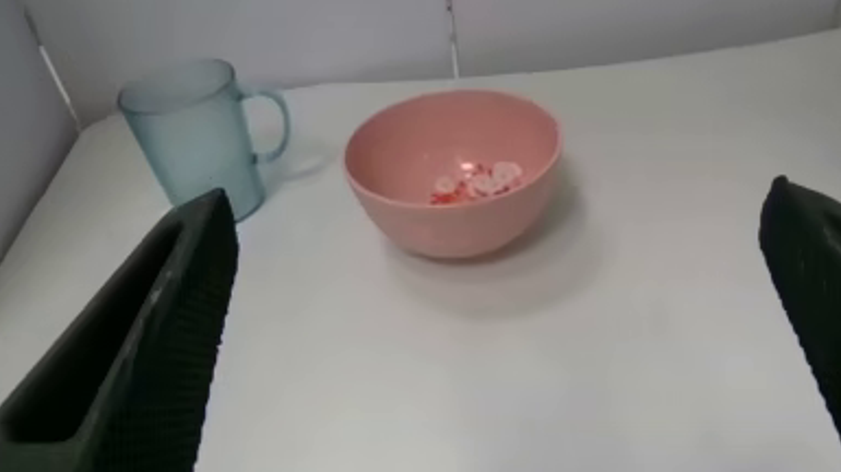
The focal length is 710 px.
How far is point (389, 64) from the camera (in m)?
0.72
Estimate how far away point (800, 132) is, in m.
0.56
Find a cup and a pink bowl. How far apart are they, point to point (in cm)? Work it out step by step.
Cup: at (173, 116), depth: about 47.6 cm
Pink bowl: at (444, 132), depth: about 53.5 cm
Offset across the image: about 18.3 cm
Depth offset = 53.5 - 47.6 = 5.9 cm
Distance = sqrt(offset across the image^2 + depth offset^2) = sqrt(18.3^2 + 5.9^2) = 19.2 cm
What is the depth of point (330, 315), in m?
0.46
